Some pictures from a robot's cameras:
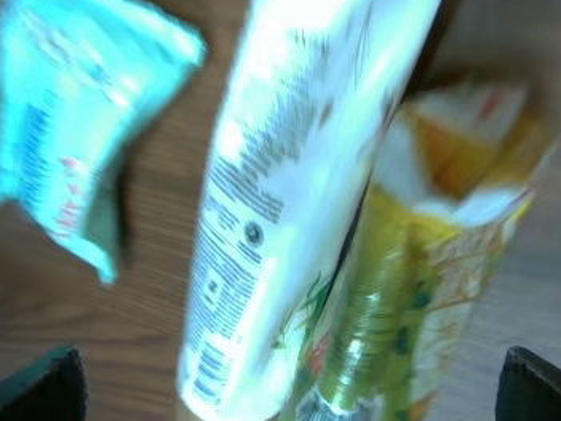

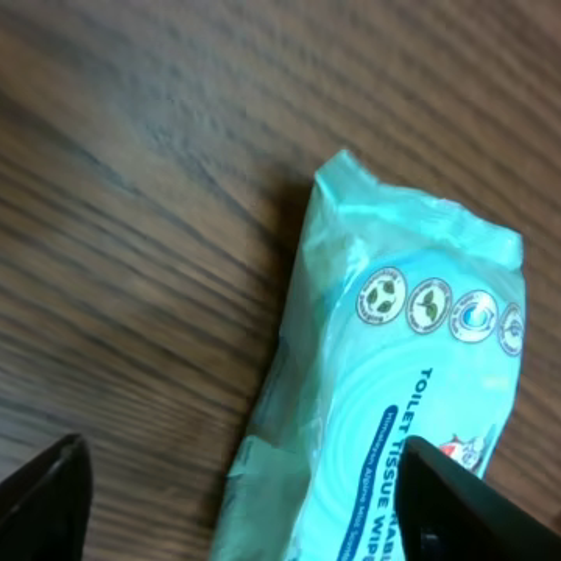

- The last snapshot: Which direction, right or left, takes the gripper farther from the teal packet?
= left
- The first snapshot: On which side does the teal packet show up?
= left
